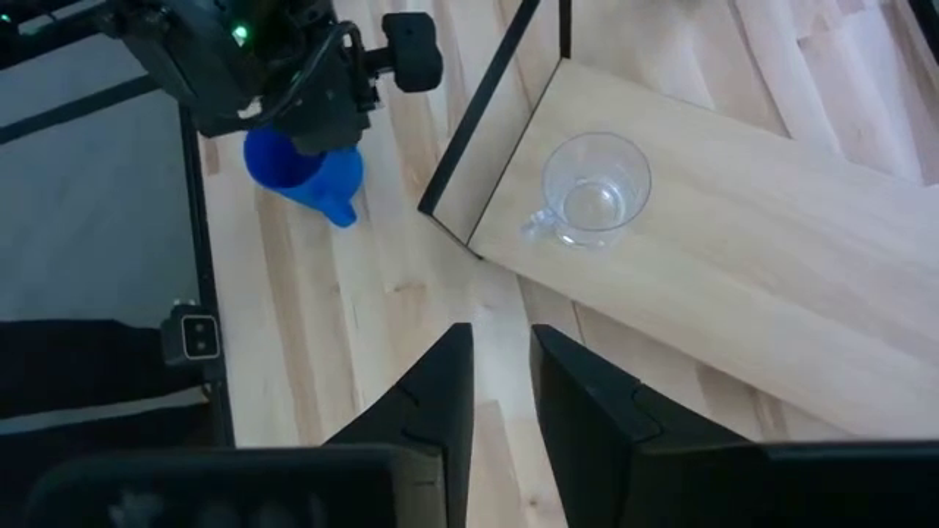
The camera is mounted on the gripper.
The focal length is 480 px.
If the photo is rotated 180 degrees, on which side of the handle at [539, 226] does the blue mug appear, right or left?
Right
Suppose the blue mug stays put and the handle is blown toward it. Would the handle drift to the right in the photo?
No
